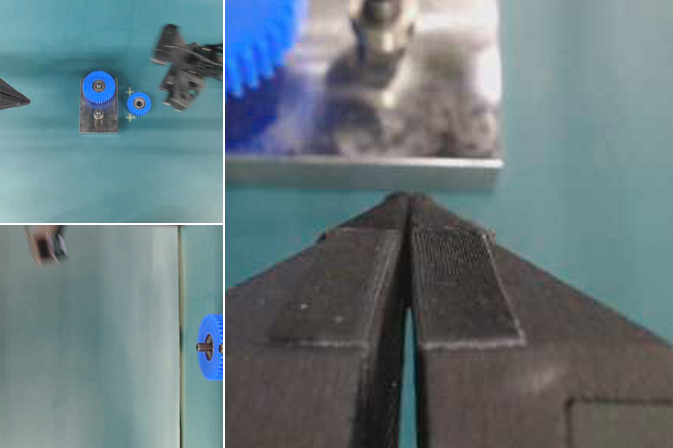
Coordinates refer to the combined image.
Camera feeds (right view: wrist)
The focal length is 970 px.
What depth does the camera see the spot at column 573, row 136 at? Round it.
39 centimeters from the camera.

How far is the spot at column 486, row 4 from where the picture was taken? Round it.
Looks like 39 centimeters.

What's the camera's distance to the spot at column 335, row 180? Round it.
37 centimeters, roughly.

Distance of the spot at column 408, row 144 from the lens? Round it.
The depth is 36 centimeters.

